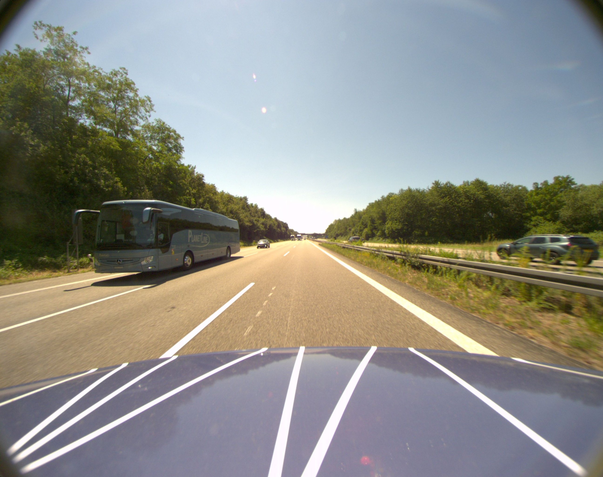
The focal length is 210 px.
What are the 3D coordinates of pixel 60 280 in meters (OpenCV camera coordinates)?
(-11.98, 1.93, 10.47)

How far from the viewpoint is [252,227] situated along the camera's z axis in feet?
225

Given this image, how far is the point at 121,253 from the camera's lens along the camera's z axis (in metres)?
8.66

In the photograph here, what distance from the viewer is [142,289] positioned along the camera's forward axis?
25.0 ft

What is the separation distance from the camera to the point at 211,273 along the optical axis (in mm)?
11088

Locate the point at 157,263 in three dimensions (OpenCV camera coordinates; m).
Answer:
(-6.15, 0.97, 8.97)

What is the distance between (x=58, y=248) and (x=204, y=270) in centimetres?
1161

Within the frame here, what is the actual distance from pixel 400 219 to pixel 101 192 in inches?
2547

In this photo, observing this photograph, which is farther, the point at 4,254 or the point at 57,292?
the point at 4,254

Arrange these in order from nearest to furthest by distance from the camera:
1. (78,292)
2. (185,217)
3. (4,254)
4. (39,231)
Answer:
1. (78,292)
2. (185,217)
3. (4,254)
4. (39,231)

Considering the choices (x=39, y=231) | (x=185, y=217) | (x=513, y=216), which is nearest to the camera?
(x=185, y=217)

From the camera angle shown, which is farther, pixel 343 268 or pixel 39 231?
pixel 39 231

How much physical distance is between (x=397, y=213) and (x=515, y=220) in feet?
95.7

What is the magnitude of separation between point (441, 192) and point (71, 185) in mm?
73500

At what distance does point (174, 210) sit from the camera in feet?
33.8

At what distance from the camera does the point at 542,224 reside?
49173 mm

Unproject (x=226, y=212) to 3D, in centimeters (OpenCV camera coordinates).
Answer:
(-1774, -644, 4903)

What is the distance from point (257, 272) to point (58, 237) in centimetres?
1540

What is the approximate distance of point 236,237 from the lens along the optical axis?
63.3 ft

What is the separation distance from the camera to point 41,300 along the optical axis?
6.64m

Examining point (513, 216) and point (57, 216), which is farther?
point (513, 216)

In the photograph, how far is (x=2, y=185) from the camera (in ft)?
41.5

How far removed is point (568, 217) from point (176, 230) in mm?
76267
